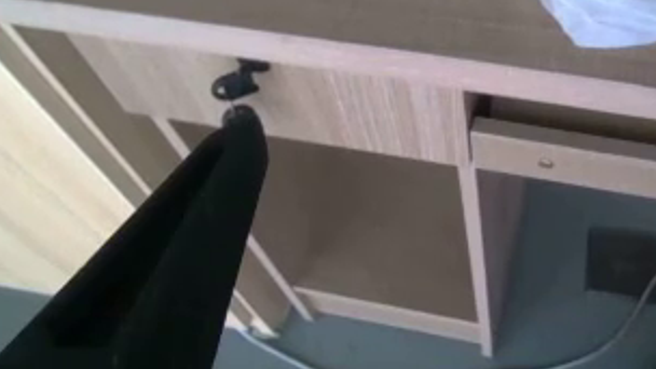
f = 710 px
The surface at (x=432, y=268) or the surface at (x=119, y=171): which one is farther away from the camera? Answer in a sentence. In terms of distance to the camera, between the surface at (x=432, y=268) and the surface at (x=119, y=171) the larger belongs to the surface at (x=432, y=268).
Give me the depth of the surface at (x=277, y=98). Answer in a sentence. The estimated depth of the surface at (x=277, y=98) from the camera is 52 cm.
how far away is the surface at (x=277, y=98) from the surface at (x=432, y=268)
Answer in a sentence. The vector from the surface at (x=432, y=268) to the surface at (x=277, y=98) has a length of 51 cm.
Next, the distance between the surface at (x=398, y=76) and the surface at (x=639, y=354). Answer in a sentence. Taking depth into account, the surface at (x=398, y=76) and the surface at (x=639, y=354) are 73 cm apart.
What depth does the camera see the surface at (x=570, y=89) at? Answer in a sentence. From the viewpoint of this photo, the surface at (x=570, y=89) is 38 cm away.
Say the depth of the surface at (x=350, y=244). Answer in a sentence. Looking through the camera, the surface at (x=350, y=244) is about 101 cm away.
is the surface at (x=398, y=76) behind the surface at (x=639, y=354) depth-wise no
